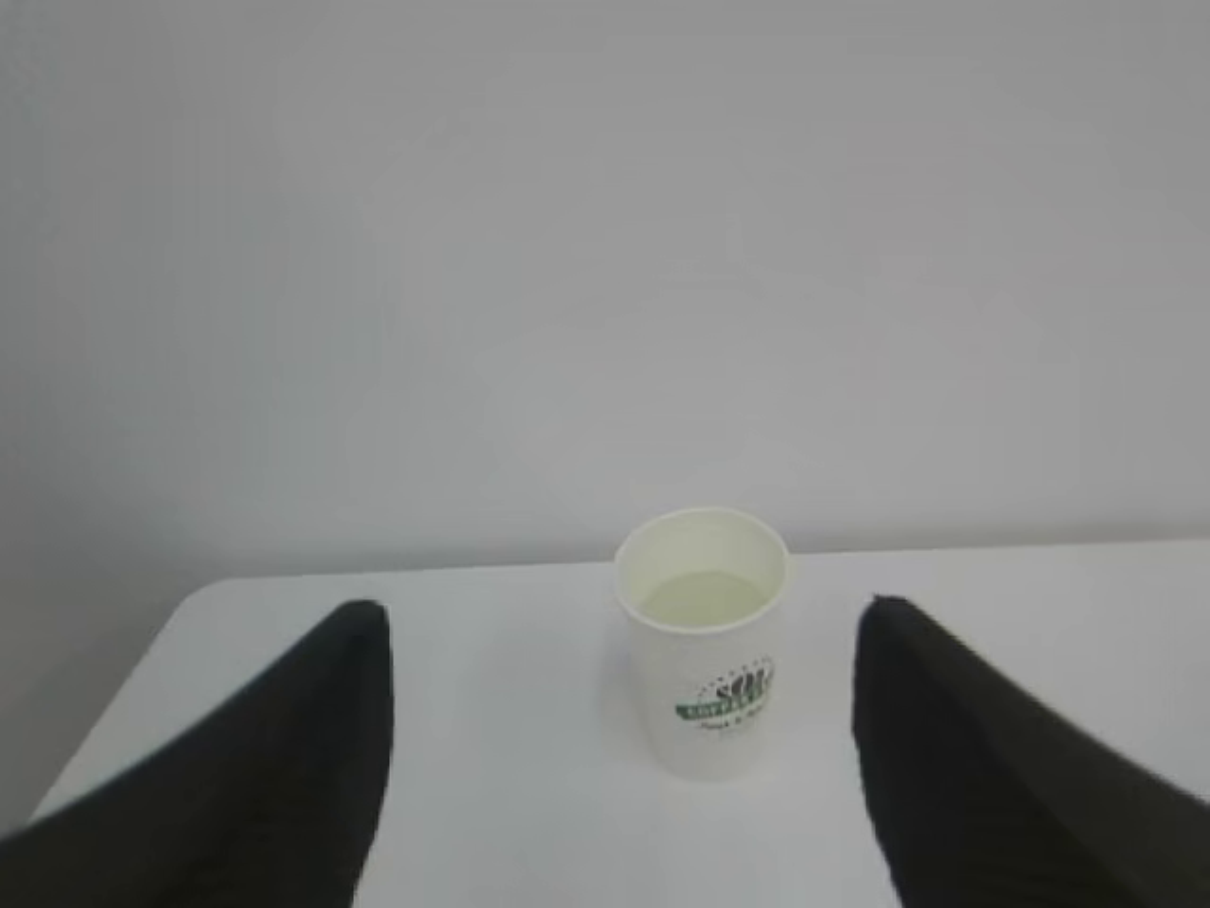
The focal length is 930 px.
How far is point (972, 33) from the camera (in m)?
0.432
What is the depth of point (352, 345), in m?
0.549
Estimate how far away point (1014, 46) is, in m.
0.435
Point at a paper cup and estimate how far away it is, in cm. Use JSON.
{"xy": [704, 632], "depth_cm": 37.4}
